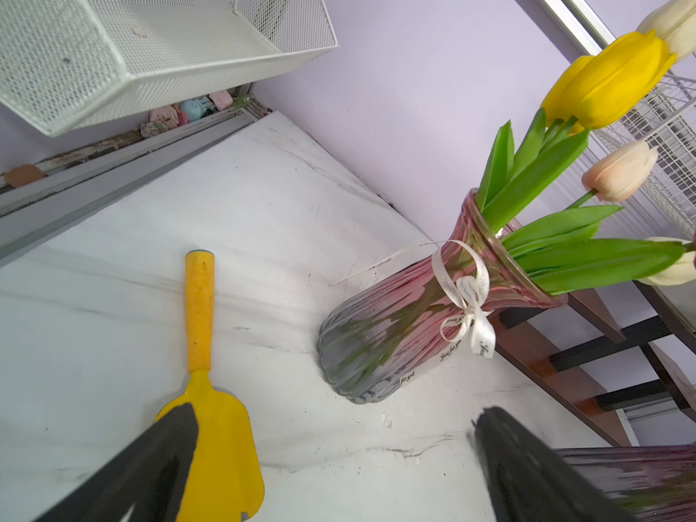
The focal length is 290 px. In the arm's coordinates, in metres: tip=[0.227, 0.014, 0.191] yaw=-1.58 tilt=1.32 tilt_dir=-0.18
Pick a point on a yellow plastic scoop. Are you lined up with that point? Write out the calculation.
Yellow plastic scoop: at (224, 486)
Going straight down, the gripper lands at: (199, 501)
Gap right in the image ~ 0.013 m
Gap up in the image ~ 0.008 m
Image right, in the arm's axes = (cos(yaw), sin(yaw)) = (cos(-1.58), sin(-1.58)) = (-0.009, -1.000)
Image up, in the arm's axes = (-sin(yaw), cos(yaw)) = (1.000, -0.009)
Move = gap right * image right + gap up * image up = 0.013 * (-0.009, -1.000) + 0.008 * (1.000, -0.009) = (0.008, -0.013) m
Target = tip + move = (0.227, 0.014) + (0.008, -0.013) = (0.235, 0.001) m
Distance to move = sqrt(0.008**2 + (-0.013)**2) = 0.015 m
Lined up (within 0.02 m)? 0.015 < 0.02, so yes
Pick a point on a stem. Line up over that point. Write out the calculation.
Stem: at (589, 194)
Going straight down, the gripper lands at: (199, 501)
Gap right in the image ~ 0.183 m
Gap up in the image ~ 0.172 m
Image right, in the arm's axes = (cos(yaw), sin(yaw)) = (cos(-1.58), sin(-1.58)) = (-0.009, -1.000)
Image up, in the arm's axes = (-sin(yaw), cos(yaw)) = (1.000, -0.009)
Move = gap right * image right + gap up * image up = 0.183 * (-0.009, -1.000) + 0.172 * (1.000, -0.009) = (0.170, -0.185) m
Target = tip + move = (0.227, 0.014) + (0.170, -0.185) = (0.397, -0.171) m
Distance to move = sqrt(0.170**2 + (-0.185)**2) = 0.251 m
Already lined up (within 0.02 m)? 0.251 >= 0.02, so no
